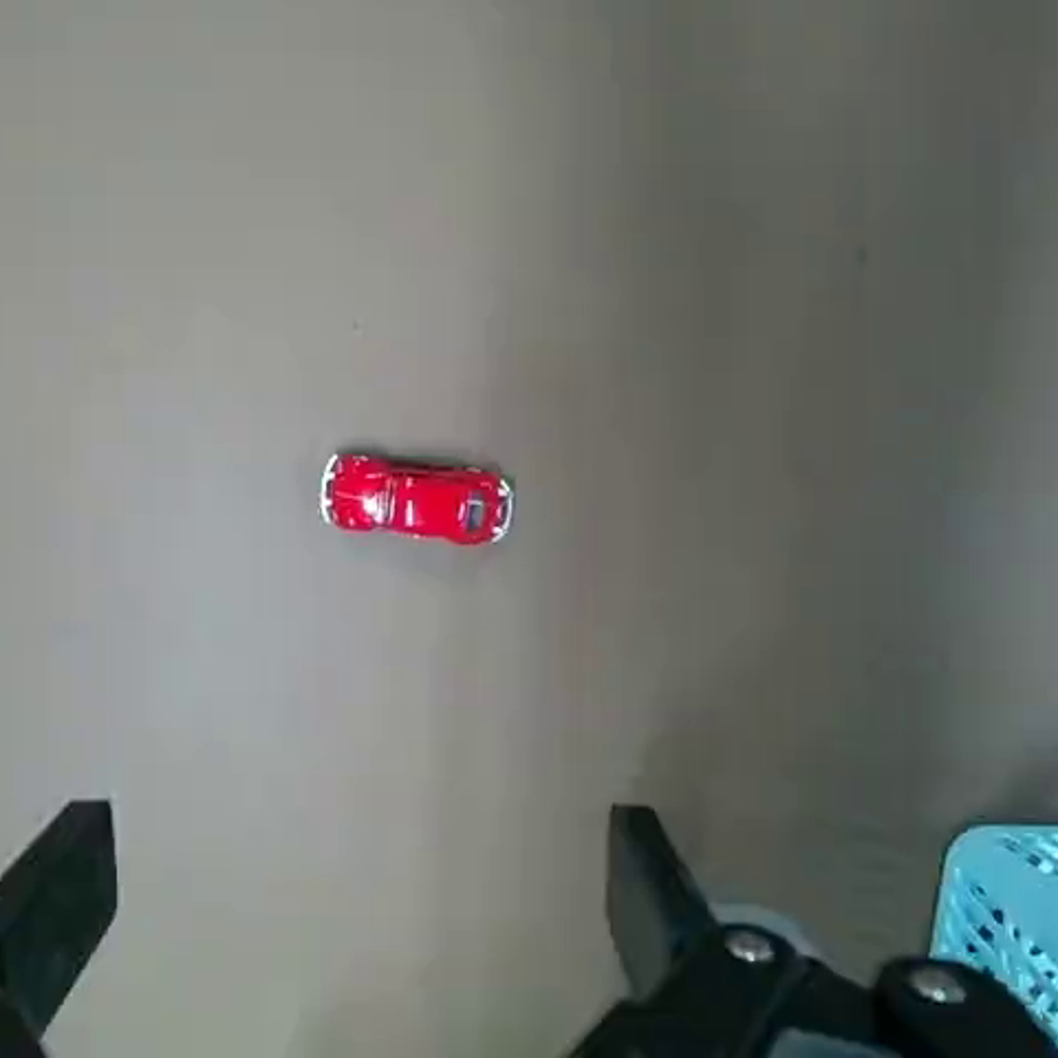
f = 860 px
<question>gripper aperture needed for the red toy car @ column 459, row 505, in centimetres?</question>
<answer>Maybe 4.1 cm.</answer>
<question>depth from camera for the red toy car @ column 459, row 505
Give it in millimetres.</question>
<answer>507 mm, roughly.</answer>
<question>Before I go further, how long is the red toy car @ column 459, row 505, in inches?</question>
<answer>I'd say 4.7 in.</answer>
